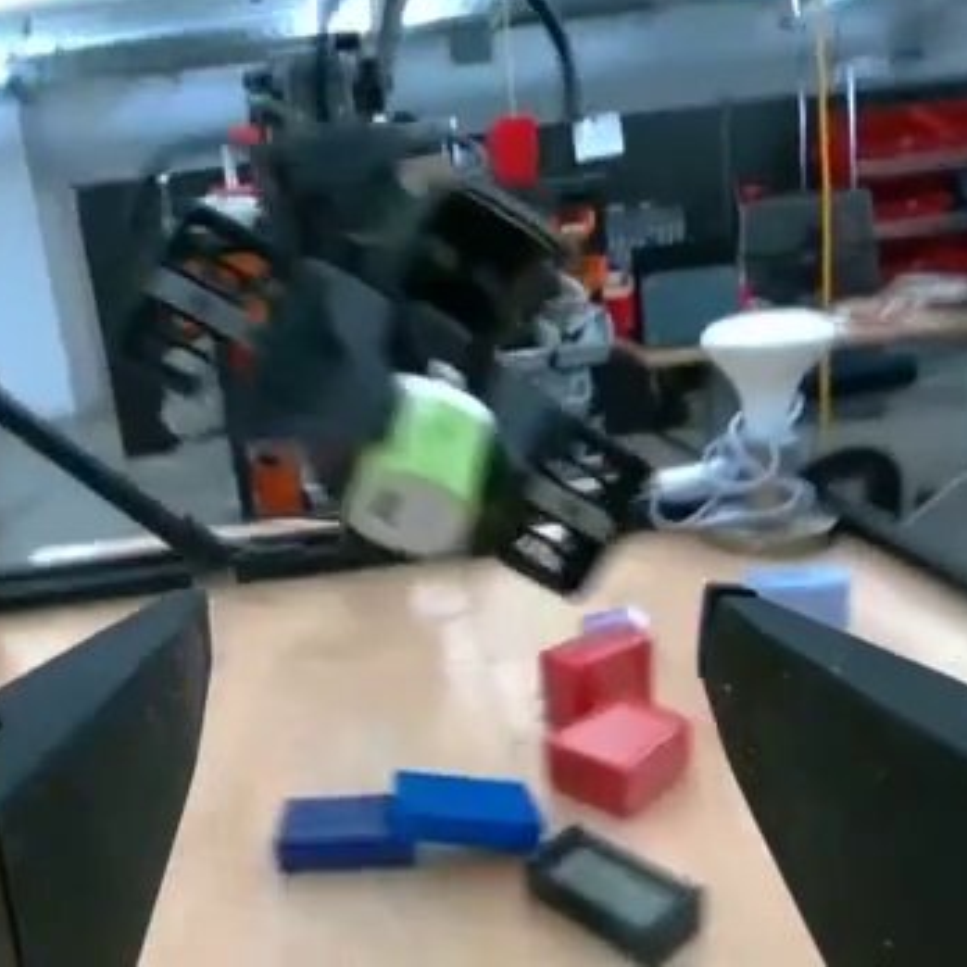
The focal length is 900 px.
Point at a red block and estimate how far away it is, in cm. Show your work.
Location: (598, 665)
Opposite edges: (542, 689), (651, 655)
Apparent span = √((651 − 542)² + (689 − 655)²) = 114 px
Real span ≈ 6.2 cm
Depth = focal length × real span ÷ apparent span = 900 × 6.2 ÷ 114 = 48.9 cm
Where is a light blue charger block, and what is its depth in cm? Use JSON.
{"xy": [821, 582], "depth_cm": 50.9}
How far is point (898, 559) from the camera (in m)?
0.63
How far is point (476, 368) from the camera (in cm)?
31.0
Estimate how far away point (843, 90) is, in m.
3.87
